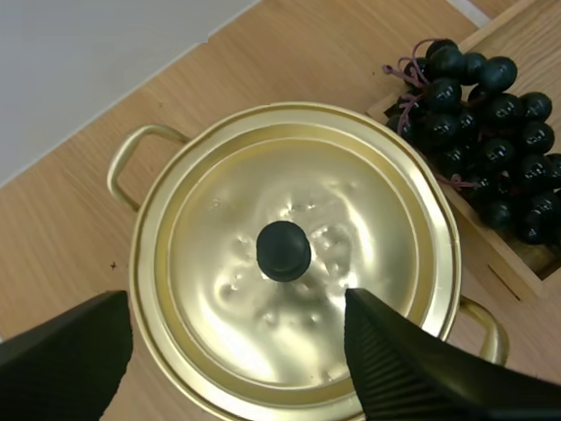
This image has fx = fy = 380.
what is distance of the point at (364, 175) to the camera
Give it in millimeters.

205 mm

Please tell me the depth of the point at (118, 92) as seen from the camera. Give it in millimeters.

318 mm

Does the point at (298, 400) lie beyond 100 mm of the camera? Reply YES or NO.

YES

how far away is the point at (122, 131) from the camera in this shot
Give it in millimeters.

311 mm

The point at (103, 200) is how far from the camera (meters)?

0.299 m

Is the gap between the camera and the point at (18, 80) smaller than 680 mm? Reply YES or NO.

YES

